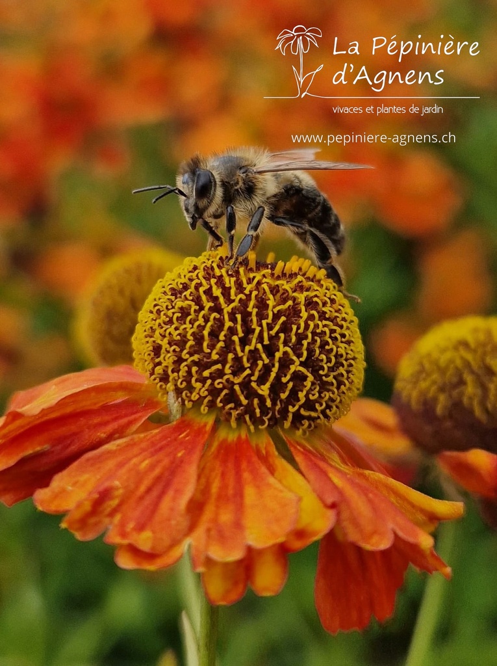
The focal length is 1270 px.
The orange petal @ (133, 487) measures 0.3 inches across.
The physical length of the honey bee @ (260, 201) comes to roughly 0.6 inches.
The estimated width of the yellow flower disc @ (253, 341) is 0.6 inches.
The yellow flower disc @ (253, 341) and the honey bee @ (260, 201) are 0.7 inches apart.
Of the two, the orange petal @ (133, 487) and the honey bee @ (260, 201), the one nearest the camera is the orange petal.
